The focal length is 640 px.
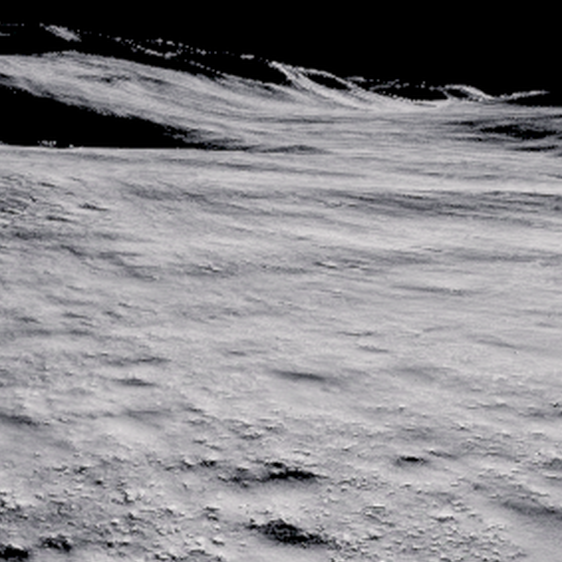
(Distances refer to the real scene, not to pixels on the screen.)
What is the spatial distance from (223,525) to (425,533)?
1720 mm

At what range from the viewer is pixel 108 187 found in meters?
31.6

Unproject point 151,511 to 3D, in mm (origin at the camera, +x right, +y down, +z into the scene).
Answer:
(-1179, 2102, 5480)

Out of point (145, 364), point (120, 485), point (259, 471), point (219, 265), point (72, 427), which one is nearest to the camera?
point (120, 485)

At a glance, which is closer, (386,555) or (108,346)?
(386,555)

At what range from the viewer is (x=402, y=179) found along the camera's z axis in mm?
77190

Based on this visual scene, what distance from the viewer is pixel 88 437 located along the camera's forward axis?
6882 millimetres

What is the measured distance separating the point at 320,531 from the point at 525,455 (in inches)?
111

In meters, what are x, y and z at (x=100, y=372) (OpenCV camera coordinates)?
(-2.71, 1.37, 9.10)

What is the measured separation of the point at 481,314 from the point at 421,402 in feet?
18.8

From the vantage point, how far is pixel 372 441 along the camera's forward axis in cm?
721

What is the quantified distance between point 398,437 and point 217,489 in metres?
2.40

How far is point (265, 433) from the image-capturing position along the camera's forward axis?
7.27m

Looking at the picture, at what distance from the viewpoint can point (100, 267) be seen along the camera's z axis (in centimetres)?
1670

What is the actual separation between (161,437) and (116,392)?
1.63 meters

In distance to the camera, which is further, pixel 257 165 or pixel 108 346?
pixel 257 165

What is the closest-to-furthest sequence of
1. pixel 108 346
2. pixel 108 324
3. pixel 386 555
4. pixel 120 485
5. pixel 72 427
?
pixel 386 555, pixel 120 485, pixel 72 427, pixel 108 346, pixel 108 324

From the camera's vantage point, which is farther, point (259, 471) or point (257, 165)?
point (257, 165)

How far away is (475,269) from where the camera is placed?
19752mm

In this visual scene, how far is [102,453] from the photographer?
6524mm

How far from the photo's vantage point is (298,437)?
23.7ft

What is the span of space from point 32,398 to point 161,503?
324 centimetres

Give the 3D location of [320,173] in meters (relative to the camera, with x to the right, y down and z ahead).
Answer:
(3.93, -11.68, 74.84)
